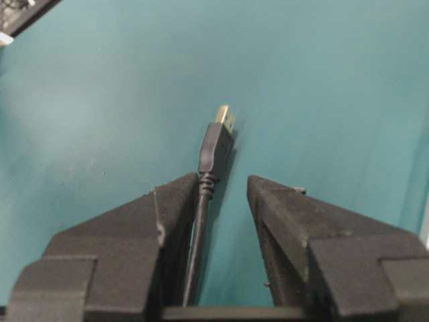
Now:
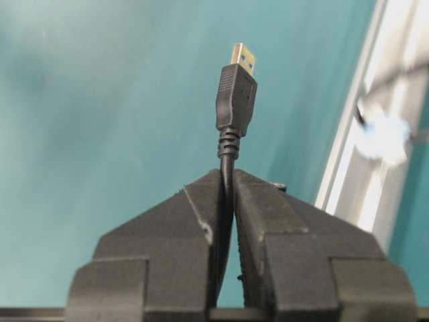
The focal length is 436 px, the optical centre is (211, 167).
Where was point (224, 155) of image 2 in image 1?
moved
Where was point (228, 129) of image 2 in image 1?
moved
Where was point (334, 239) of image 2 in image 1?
on the gripper
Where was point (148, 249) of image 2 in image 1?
on the gripper
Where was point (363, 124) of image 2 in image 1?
out of view
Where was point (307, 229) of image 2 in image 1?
on the gripper
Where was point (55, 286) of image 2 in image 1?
out of view
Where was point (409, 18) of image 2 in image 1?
out of view
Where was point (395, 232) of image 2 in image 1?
out of view
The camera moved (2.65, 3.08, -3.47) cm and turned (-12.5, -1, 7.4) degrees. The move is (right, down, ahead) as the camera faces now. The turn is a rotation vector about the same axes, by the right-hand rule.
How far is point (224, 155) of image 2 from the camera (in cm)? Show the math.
Same point in image 1: it moved, so can't triangulate
Depth by eye: about 15.5 cm
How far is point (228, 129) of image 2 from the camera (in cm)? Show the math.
Same point in image 1: it moved, so can't triangulate
Depth by eye: about 15.6 cm
